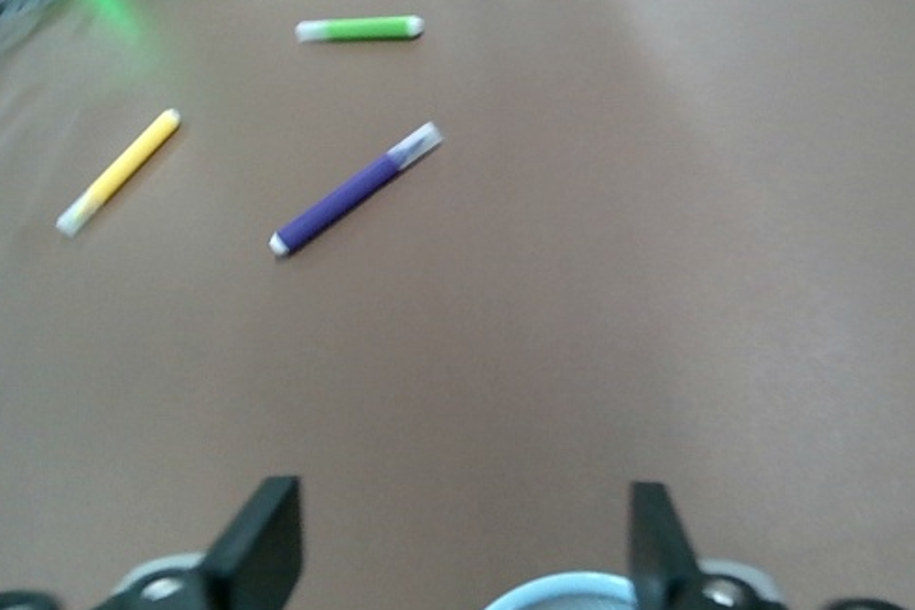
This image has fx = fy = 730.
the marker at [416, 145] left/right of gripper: left
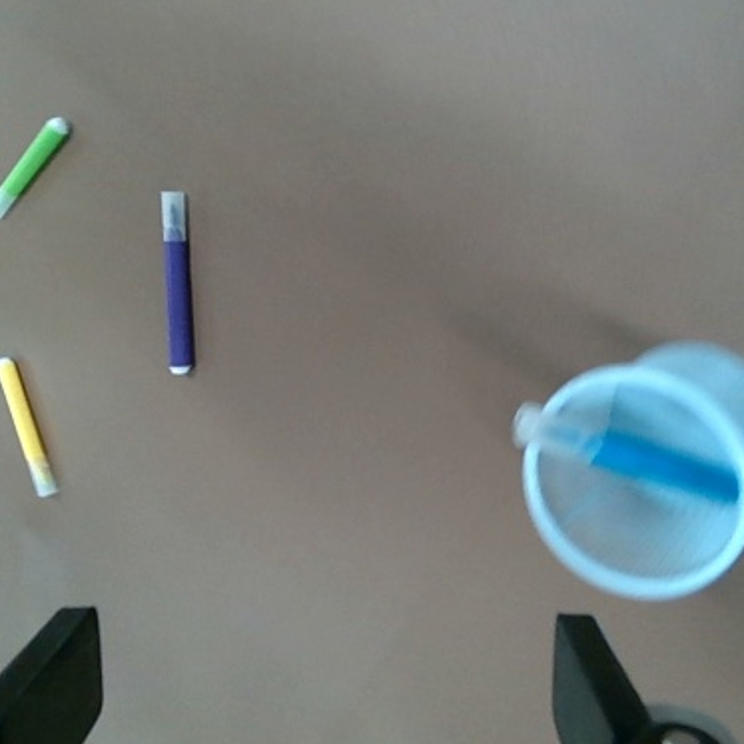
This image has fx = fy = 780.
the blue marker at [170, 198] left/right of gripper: left
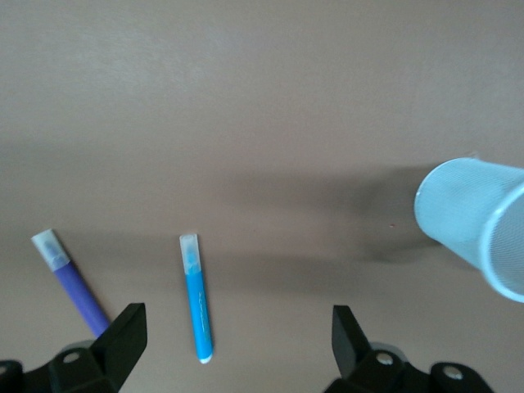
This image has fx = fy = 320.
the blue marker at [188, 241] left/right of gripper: left
